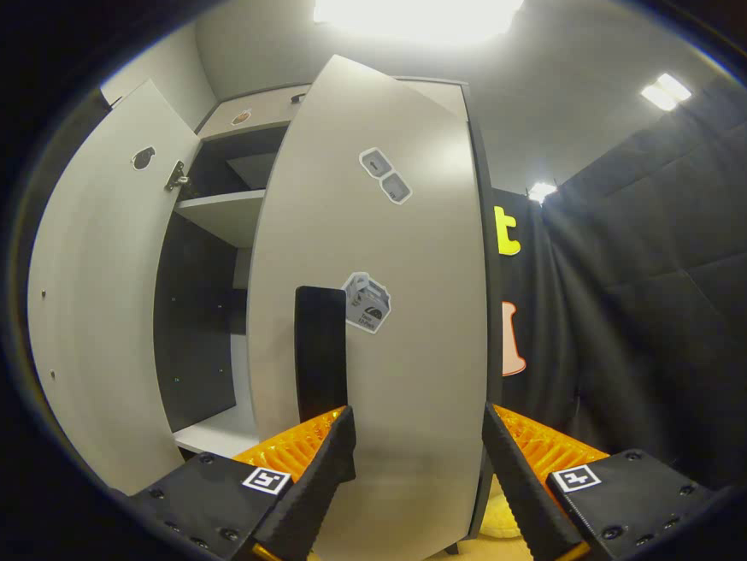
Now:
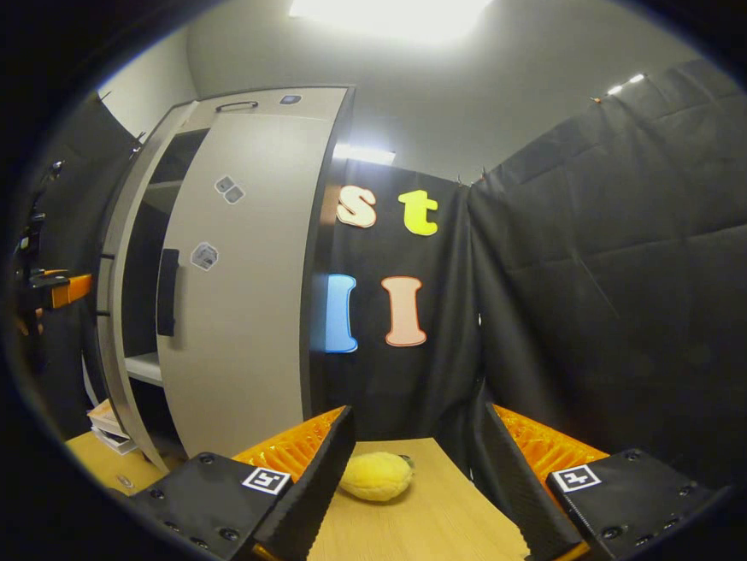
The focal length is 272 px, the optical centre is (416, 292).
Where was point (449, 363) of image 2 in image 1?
[547, 390]
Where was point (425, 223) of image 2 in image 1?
[508, 242]
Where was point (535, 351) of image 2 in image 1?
[639, 369]
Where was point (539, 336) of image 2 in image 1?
[645, 353]
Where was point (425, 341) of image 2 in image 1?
[524, 368]
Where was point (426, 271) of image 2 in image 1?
[517, 294]
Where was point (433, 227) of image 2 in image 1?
[517, 246]
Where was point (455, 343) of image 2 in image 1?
[552, 369]
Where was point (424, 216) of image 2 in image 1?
[506, 234]
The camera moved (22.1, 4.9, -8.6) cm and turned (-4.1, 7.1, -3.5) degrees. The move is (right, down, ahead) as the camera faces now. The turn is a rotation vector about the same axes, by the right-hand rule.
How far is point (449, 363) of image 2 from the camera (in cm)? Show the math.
Match in image 1: (547, 390)
Lens distortion: too large to triangulate
Depth ≈ 100.7 cm
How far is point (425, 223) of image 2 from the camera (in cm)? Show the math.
Match in image 1: (508, 242)
Lens distortion: too large to triangulate
Depth ≈ 110.3 cm
